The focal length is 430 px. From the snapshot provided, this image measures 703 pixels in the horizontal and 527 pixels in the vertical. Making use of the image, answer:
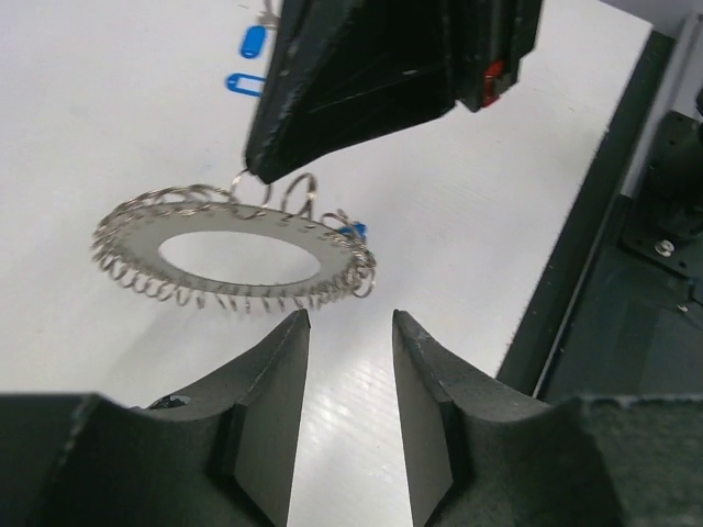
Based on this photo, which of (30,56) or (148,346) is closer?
(148,346)

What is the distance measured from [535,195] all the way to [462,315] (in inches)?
5.73

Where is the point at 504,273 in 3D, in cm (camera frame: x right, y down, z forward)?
(12.7, 0.3, 36.4)

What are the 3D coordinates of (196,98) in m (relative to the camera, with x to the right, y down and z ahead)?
(-0.153, -0.167, 0.416)

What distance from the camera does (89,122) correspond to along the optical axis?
39.3cm

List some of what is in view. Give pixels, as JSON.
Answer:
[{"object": "ring", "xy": [130, 236]}]

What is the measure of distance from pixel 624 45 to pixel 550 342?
15.60 inches

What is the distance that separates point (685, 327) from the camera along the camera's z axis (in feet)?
1.151

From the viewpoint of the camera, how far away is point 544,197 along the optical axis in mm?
401

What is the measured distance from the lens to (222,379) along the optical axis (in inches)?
3.44

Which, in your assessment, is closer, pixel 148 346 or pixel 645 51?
pixel 148 346

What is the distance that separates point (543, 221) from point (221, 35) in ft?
1.250

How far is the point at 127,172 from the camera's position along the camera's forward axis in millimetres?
373

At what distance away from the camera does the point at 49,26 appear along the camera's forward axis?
17.32 inches

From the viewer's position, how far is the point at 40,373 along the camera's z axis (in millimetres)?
297

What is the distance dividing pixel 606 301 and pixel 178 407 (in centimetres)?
37.6

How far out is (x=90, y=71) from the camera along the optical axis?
1.375 ft

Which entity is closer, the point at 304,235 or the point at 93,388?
the point at 304,235
